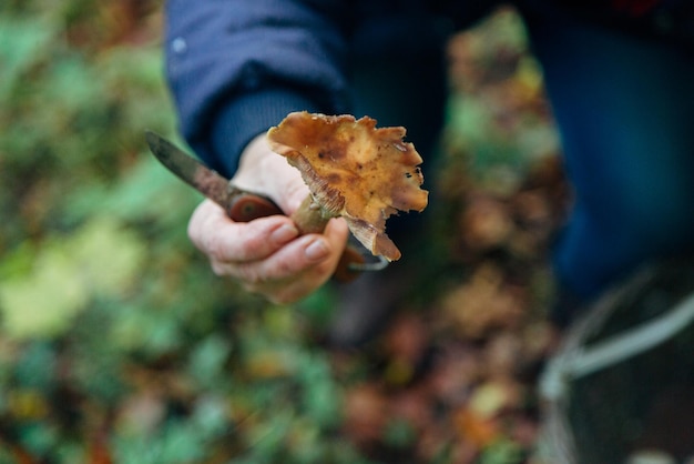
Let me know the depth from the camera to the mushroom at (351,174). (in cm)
59.6 cm.
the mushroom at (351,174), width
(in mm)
98 mm.
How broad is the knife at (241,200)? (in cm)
2.0 cm.
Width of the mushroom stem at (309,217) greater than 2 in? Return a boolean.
False
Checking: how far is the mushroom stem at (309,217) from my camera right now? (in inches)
24.8 in.
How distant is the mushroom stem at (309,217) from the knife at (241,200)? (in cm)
6.0 cm.
